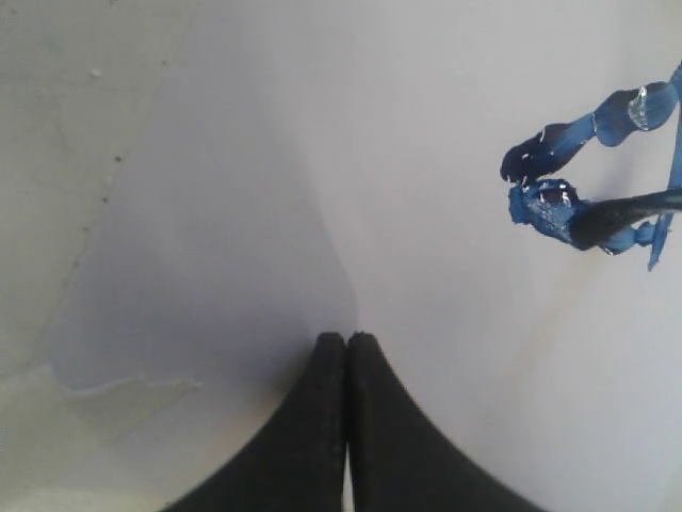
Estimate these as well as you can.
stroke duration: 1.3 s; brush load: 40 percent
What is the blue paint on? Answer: It is on a pale, white sheet that looks like paper, lying on a greyish surface.
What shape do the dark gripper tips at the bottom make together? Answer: Together they make a dark wedge that narrows towards the top, with a thin line down the middle.
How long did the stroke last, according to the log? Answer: The stroke lasted 1.3 s.
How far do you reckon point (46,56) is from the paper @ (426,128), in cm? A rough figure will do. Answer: Approximately 8 centimeters.
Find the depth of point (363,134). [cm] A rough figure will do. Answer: Approximately 12 centimeters.
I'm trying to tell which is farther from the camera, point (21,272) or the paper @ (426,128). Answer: The paper @ (426,128).
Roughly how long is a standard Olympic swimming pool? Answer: 50 metres
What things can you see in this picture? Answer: White sheet, wet blue paint strokes, dark gripper tips, grey surface
